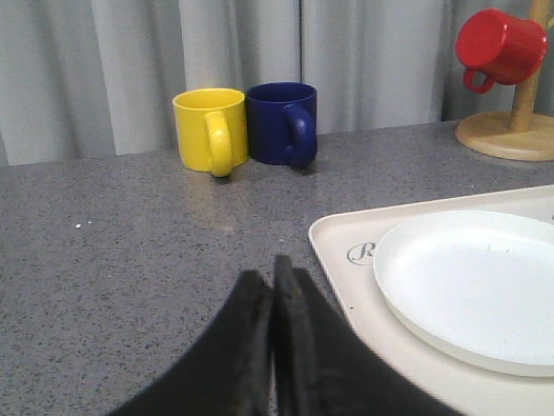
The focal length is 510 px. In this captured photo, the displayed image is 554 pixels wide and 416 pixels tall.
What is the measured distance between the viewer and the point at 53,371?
35.4 centimetres

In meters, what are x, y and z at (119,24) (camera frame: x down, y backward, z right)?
(-0.220, -0.612, -0.190)

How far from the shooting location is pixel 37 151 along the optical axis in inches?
26.50

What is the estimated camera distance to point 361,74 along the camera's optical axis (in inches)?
27.81

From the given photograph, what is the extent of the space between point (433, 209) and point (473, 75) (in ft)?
0.631

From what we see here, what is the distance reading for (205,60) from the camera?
65.0cm

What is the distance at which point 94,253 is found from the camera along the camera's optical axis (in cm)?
48.0

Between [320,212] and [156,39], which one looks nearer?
[320,212]

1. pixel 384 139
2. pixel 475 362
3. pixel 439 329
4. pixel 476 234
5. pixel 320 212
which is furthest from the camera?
pixel 384 139

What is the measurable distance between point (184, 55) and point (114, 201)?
0.213m

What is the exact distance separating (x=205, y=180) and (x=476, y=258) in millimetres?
311

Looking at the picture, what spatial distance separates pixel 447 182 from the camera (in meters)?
0.573

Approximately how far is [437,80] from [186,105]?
348mm

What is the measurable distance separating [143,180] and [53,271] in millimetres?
183

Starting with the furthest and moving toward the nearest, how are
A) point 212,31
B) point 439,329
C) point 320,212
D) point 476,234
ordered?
point 212,31 > point 320,212 > point 476,234 > point 439,329

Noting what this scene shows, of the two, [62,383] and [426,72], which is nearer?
[62,383]

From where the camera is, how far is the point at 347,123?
734mm

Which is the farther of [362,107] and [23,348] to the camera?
[362,107]

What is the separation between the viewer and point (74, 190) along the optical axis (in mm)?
599

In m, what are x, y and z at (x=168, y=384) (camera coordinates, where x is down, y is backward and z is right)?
(0.024, -0.070, -0.015)

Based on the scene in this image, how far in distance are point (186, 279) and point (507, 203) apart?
323 mm

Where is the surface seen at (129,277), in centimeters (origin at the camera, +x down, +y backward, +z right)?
(5.9, -44.3, -12.6)

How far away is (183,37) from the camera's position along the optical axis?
0.640m
